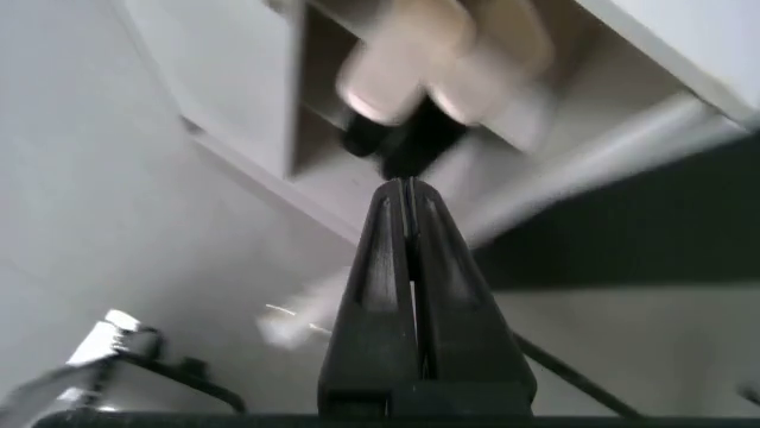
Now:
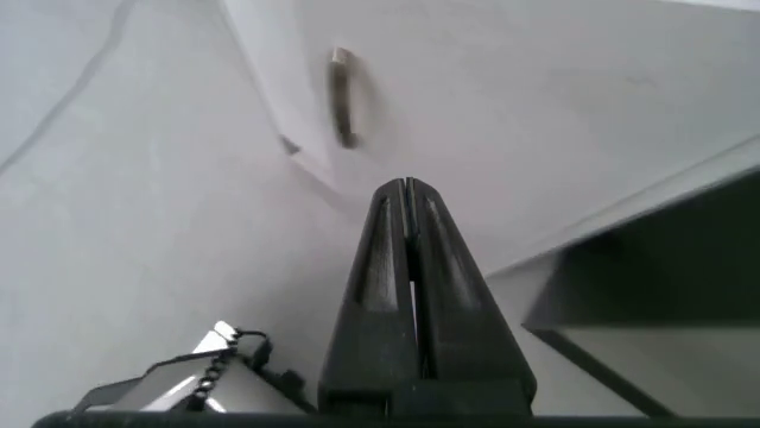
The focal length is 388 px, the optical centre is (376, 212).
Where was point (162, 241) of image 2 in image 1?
[39, 237]
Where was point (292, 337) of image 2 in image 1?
[204, 327]
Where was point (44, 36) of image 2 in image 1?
out of view
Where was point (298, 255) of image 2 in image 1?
[206, 243]
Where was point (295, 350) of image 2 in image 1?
[208, 340]
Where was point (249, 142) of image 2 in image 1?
[142, 122]
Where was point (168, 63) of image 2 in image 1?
[25, 24]
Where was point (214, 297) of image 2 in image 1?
[111, 294]
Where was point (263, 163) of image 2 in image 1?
[159, 146]
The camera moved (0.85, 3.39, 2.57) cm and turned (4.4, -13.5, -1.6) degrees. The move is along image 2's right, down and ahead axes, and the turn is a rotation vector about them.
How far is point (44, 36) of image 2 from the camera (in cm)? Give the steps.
In image 1: out of view, so can't triangulate
Depth by eye ≈ 113.8 cm
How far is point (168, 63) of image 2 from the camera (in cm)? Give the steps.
In image 1: (25, 24)
Lens distortion: small
Corrected for the turn = (25, 24) rotated by (-4.4, 13.5, 1.6) degrees = (175, 78)
Parallax in y = 78 − 63 = 15 px
Pixels from centre = 78 − 212 = -134 px
Depth = (focal length × move down − pixels from centre × move ahead) ÷ parallax = (388 × 3.39 − (-134) × 2.57) ÷ 15 = (1315.32 − (-344.38)) ÷ 15 = 1659.7 ÷ 15 = 110.6 cm
